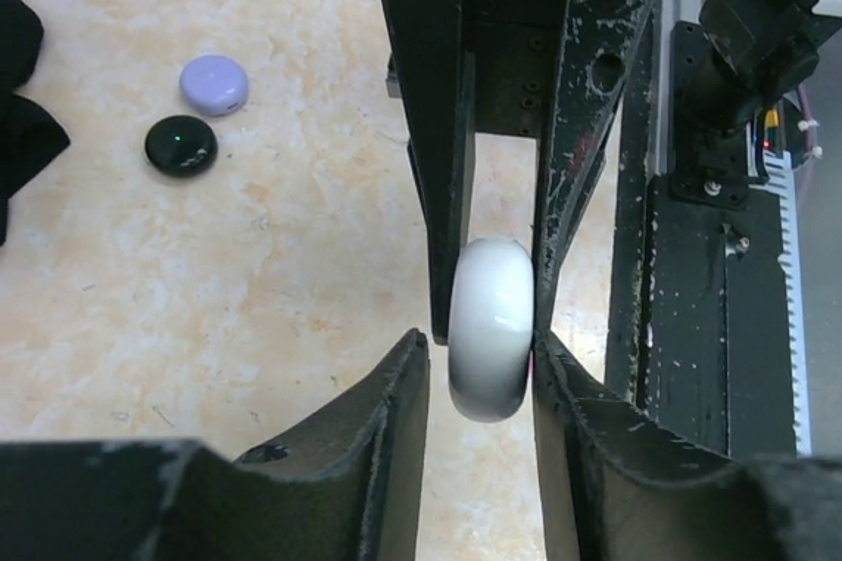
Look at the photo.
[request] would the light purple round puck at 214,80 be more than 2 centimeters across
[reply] yep
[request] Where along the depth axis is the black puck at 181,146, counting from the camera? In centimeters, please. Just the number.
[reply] 40.8
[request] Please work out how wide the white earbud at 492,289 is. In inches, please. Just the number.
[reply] 0.8
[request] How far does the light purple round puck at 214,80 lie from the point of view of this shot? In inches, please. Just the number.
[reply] 17.0
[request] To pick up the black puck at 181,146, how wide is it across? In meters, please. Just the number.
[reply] 0.046
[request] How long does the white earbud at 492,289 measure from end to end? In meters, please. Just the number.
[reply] 0.049
